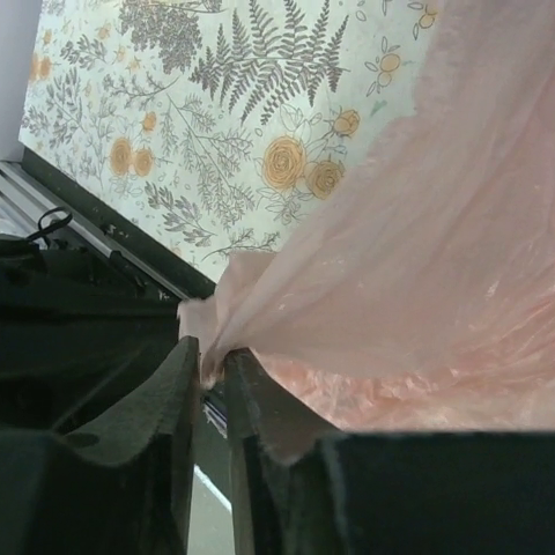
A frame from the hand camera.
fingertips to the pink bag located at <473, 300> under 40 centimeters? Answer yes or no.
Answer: Yes.
